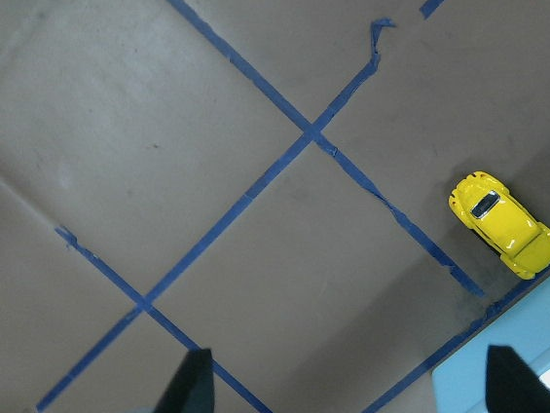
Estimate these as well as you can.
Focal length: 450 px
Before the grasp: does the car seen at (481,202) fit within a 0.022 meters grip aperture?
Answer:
No.
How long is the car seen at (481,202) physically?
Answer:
Around 10 centimeters.
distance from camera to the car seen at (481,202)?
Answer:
Around 38 centimeters.
